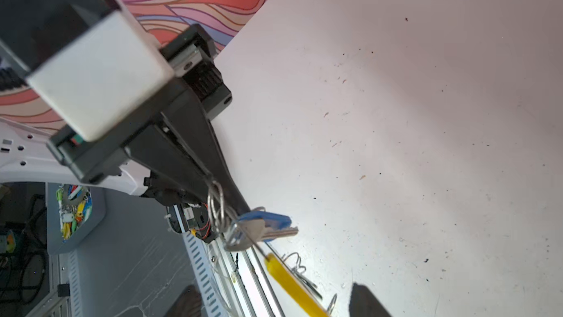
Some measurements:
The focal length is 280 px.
Q: Find the distance between the yellow segment at (306, 299) and the camera.
A: approximately 11.6 cm
Q: In order to align with the yellow segment at (306, 299), should the arm translate left or right?
A: right
